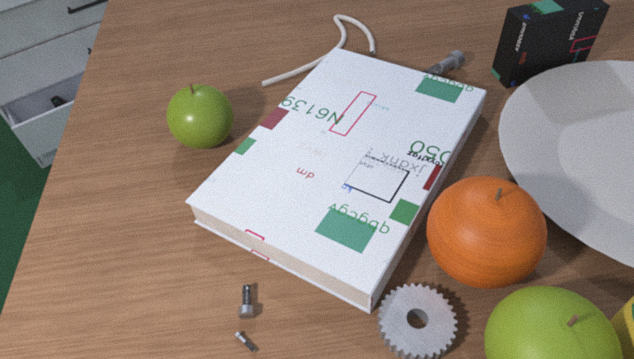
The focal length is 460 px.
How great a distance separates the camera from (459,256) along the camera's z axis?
29.2cm

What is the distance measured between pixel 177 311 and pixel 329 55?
0.29 m

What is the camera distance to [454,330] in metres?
0.30

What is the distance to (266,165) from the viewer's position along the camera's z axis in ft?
1.25

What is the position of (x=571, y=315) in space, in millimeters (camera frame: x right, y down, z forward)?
(136, 72, 245)

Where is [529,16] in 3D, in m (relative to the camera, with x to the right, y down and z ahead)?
(0.196, -0.151, 0.424)

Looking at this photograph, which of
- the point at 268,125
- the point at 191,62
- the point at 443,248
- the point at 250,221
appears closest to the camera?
the point at 443,248

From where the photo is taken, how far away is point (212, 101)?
0.41 metres

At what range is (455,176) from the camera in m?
0.40

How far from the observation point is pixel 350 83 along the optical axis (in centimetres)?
44.8

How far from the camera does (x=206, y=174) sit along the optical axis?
0.42 m

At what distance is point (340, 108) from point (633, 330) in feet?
0.90

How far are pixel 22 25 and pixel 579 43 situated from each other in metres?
1.52

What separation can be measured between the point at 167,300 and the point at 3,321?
11.9cm

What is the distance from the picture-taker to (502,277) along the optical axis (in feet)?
0.95

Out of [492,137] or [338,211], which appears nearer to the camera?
[338,211]

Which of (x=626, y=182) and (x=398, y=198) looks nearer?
(x=398, y=198)

